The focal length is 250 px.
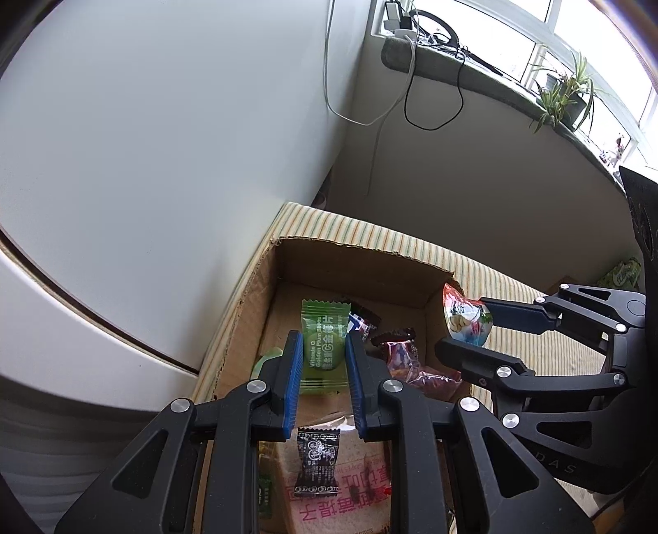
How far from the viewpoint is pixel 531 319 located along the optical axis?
112 millimetres

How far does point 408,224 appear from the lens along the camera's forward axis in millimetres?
742

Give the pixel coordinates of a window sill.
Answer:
(473,70)

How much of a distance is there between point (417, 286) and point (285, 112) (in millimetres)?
213

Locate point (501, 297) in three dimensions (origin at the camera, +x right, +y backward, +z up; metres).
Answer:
(0.227, -0.266, -0.031)

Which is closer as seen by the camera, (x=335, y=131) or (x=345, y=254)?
(x=345, y=254)

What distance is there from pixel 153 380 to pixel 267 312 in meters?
0.117

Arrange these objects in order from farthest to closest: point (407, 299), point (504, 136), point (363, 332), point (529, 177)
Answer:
point (529, 177), point (504, 136), point (407, 299), point (363, 332)

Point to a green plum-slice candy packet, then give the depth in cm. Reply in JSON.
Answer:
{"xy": [323, 346], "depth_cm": 11.6}

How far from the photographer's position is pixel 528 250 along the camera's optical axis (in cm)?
62.1

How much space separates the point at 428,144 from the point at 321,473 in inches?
25.16

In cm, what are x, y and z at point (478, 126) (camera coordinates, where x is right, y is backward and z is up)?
(35.3, -42.9, 33.7)

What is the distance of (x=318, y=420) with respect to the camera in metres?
0.173

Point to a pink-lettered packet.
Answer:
[341, 492]

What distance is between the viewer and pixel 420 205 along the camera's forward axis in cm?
66.7

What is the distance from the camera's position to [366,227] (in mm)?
295

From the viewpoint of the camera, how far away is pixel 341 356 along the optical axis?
0.375 feet

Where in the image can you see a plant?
(563,94)

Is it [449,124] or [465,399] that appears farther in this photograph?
[449,124]

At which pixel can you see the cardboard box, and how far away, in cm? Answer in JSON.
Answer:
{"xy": [353, 255], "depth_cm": 20.7}

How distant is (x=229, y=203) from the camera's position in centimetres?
18.4

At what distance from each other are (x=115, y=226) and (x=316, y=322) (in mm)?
106
